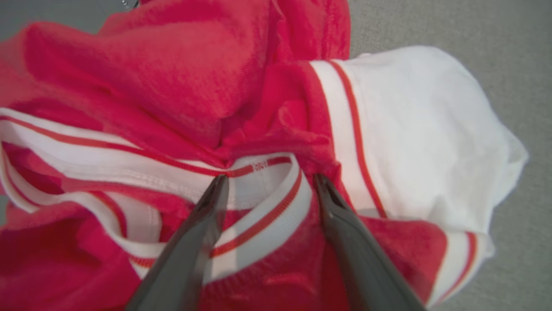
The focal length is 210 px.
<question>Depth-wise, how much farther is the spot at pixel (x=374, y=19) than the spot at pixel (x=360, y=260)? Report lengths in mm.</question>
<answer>Around 80 millimetres.</answer>
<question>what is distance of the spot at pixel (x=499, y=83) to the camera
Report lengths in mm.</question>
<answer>Around 137 millimetres.</answer>
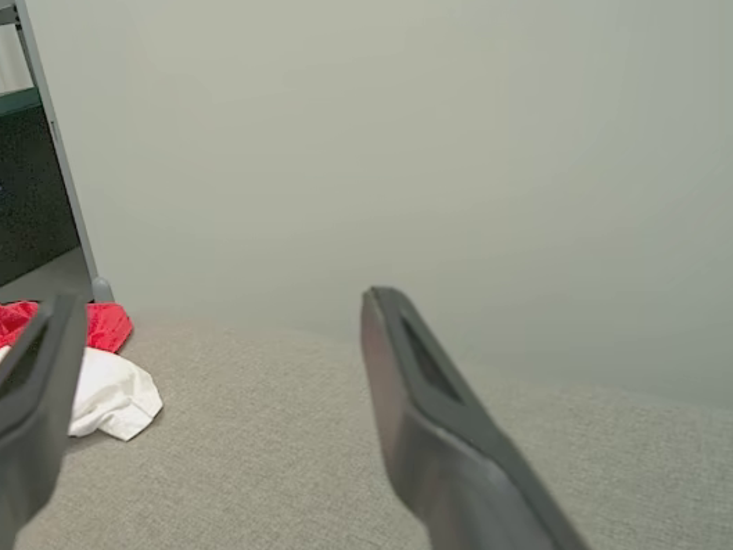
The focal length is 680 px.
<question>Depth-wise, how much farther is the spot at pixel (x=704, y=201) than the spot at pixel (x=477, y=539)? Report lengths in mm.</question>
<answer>Around 553 millimetres.</answer>
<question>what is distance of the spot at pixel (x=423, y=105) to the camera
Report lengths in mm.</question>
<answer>Around 705 millimetres.</answer>
